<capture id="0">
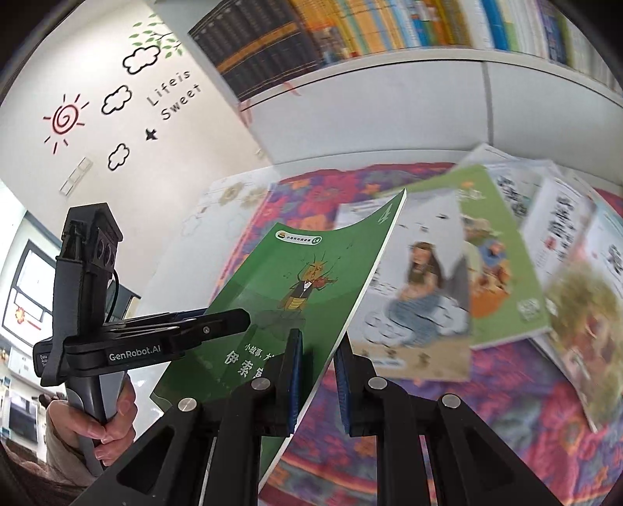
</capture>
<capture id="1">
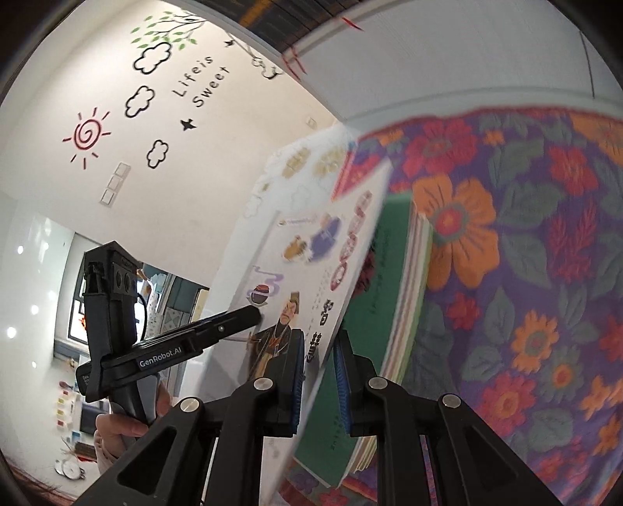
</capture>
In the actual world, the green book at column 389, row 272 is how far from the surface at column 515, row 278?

11 centimeters

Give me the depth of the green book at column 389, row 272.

16 centimeters

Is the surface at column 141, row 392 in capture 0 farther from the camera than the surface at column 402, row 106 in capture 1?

yes

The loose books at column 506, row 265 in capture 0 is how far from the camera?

18 centimeters

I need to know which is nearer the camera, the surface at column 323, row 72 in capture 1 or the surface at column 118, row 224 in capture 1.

the surface at column 323, row 72 in capture 1

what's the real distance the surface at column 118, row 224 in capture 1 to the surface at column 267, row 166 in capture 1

101 centimeters

